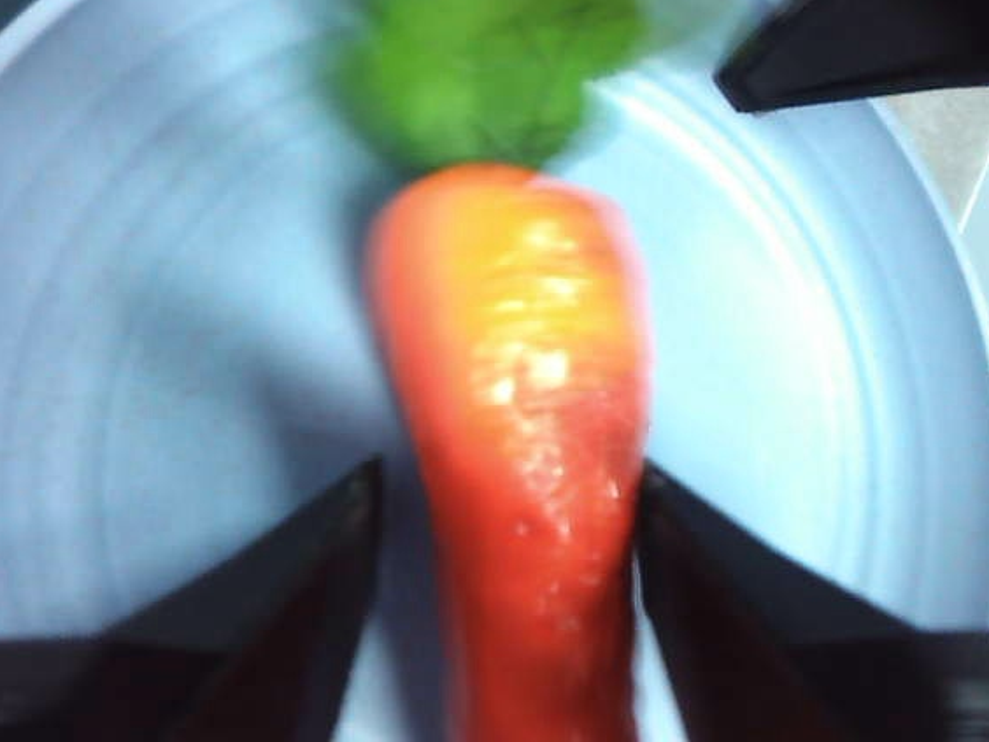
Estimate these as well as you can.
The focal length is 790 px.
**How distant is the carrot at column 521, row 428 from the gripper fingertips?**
19mm

